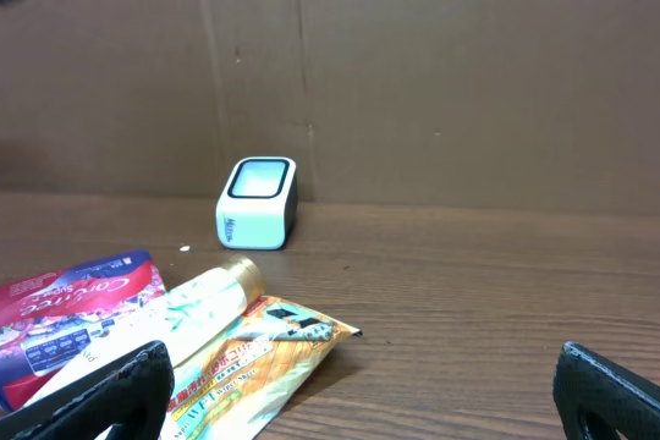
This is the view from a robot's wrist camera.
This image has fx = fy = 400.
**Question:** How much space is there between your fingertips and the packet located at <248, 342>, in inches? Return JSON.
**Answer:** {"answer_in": 8.8}

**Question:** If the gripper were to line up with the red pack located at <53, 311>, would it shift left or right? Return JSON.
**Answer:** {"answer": "left"}

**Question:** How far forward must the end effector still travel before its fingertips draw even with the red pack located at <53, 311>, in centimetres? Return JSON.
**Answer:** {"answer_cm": 18.2}

